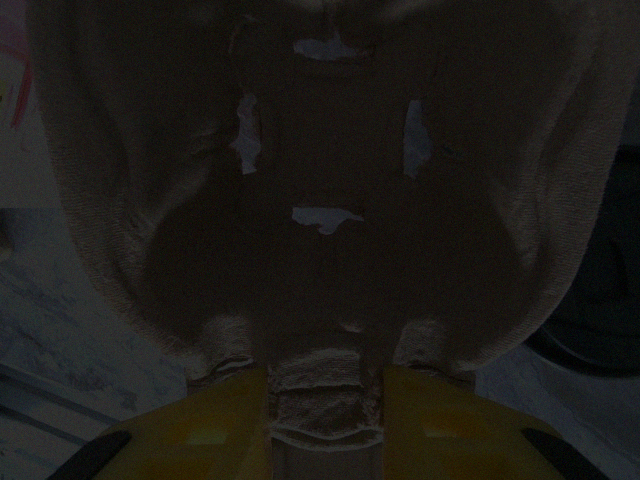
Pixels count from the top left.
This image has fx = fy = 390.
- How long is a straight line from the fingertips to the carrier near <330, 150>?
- I estimate 58mm.
